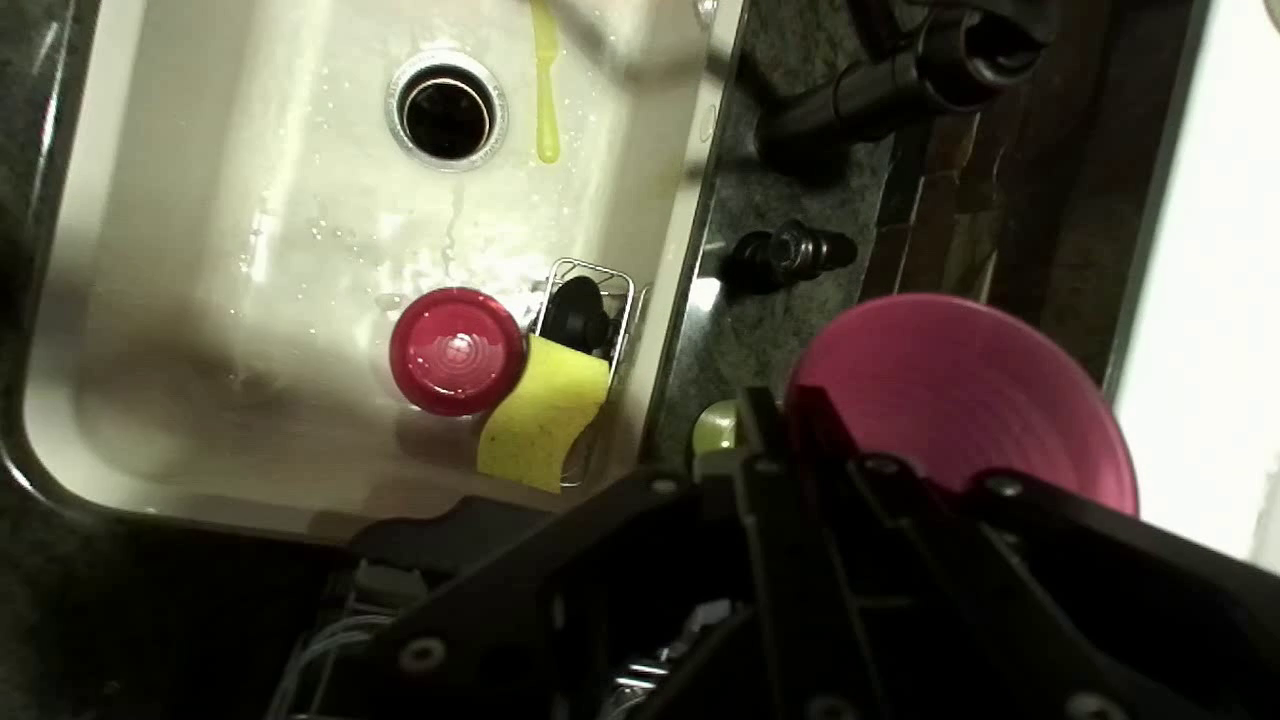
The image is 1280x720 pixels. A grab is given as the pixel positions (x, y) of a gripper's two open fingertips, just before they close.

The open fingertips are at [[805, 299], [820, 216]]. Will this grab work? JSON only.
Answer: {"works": true}

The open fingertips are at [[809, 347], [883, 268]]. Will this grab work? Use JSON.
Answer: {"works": false, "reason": "misses"}

